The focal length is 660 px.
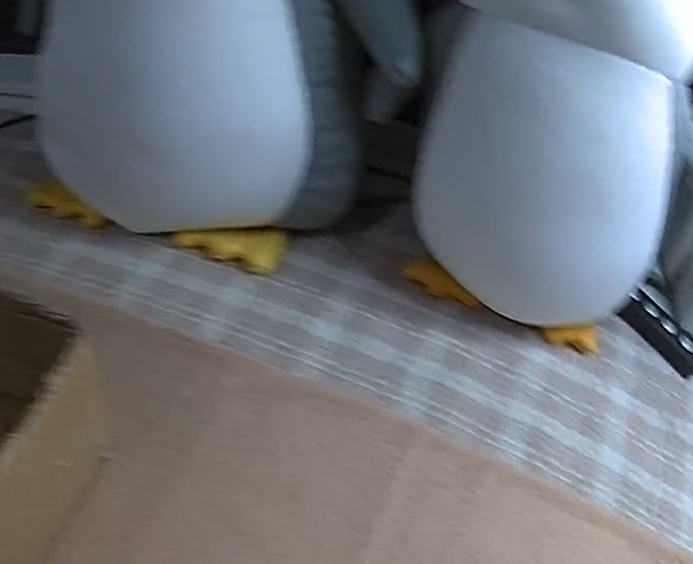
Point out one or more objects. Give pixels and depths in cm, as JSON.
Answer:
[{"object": "box", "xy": [6, 479], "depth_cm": 16.4}]

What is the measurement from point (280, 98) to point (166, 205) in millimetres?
78

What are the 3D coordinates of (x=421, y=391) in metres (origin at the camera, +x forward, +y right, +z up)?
(0.293, 0.034, -0.047)

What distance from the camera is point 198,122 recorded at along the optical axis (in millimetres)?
288

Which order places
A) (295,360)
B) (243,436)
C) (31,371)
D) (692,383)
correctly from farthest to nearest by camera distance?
(692,383)
(295,360)
(243,436)
(31,371)

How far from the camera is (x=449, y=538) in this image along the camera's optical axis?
0.783 ft

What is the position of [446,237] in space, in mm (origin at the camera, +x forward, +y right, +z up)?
(314, 47, 22)

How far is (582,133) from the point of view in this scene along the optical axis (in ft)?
0.851

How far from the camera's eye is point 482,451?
0.271m

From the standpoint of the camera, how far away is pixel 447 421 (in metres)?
0.283

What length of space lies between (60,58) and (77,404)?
19.2 centimetres

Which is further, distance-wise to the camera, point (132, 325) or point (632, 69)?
point (132, 325)

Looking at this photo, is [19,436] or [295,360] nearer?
[19,436]

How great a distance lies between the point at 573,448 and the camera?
0.285 m

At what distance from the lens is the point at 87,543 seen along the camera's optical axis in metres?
0.213

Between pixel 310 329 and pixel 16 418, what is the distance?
0.139m

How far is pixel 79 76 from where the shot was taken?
0.294 meters

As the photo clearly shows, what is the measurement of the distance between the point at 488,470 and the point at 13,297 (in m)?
0.198
